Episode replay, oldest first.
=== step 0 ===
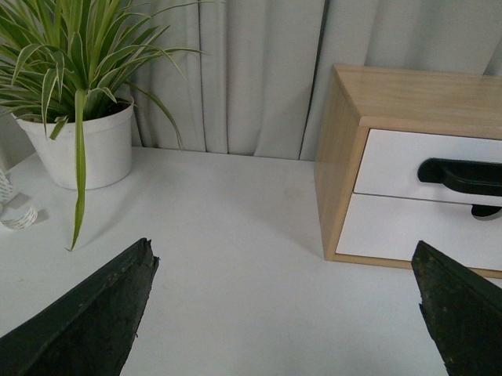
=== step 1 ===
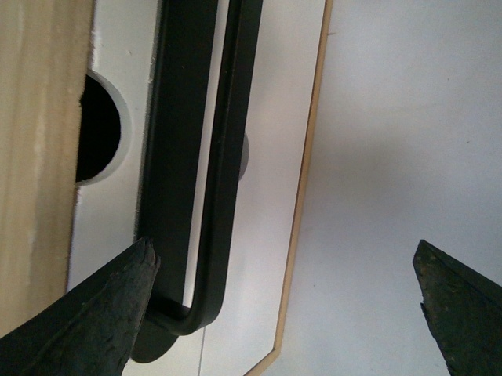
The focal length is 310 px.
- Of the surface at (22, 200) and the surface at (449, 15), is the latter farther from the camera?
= Yes.
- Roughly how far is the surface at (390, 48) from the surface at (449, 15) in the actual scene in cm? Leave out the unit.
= 4.1
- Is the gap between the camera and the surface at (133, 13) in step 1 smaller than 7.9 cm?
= No.
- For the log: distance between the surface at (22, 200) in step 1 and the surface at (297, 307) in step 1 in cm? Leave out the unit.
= 23.6
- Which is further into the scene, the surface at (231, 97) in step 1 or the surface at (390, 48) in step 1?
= surface at (390, 48) in step 1
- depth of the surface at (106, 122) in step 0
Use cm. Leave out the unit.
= 49.4
